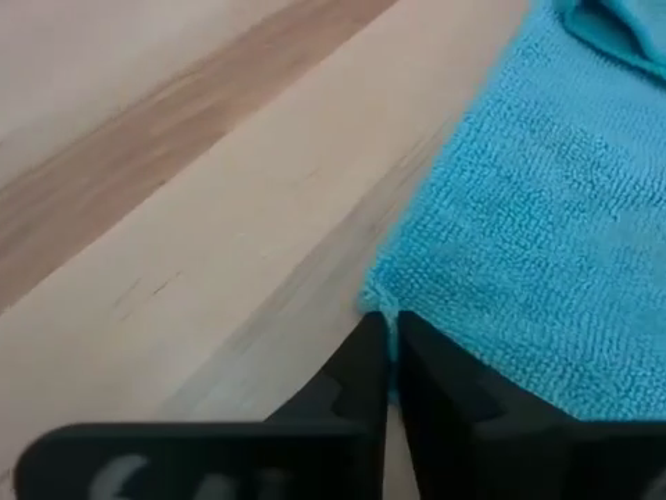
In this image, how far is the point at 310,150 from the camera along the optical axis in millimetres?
128

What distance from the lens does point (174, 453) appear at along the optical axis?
3.6 centimetres

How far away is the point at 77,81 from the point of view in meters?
0.131

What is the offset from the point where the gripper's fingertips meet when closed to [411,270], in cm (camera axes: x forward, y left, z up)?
(0.6, -0.7, 1.5)

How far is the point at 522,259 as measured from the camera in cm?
11.9

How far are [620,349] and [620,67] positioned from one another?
10.5 cm

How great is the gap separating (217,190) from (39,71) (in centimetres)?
6.5

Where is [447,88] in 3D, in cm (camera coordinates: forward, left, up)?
(14.5, -3.7, 5.2)

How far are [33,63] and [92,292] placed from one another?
0.076 metres

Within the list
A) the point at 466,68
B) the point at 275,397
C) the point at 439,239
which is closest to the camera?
the point at 275,397

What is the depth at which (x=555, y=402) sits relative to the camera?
10.3 centimetres

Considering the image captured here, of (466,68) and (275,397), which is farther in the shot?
(466,68)

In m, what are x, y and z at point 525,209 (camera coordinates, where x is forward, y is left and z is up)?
(0.125, -0.054, 0.012)

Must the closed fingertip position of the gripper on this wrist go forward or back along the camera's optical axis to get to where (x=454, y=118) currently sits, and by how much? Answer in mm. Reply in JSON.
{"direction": "forward", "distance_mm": 30}

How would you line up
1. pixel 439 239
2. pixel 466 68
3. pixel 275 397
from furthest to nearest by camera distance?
pixel 466 68 → pixel 439 239 → pixel 275 397

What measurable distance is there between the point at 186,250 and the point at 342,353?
0.052 meters

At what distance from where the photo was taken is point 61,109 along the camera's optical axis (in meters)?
0.126

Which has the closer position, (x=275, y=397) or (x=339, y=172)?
(x=275, y=397)

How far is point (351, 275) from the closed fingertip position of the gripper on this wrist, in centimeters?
1.7

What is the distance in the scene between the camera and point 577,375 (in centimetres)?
10.7

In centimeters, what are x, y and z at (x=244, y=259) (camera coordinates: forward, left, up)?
(11.2, 2.2, -0.2)

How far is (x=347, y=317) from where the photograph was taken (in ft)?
0.355

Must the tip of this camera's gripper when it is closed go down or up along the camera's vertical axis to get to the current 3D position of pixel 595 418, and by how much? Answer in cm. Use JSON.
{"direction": "down", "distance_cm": 2.0}

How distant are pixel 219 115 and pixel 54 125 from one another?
0.044 meters

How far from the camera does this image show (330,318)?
10.8cm

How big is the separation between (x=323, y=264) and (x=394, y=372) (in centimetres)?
3.3

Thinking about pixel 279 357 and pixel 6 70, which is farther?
pixel 6 70
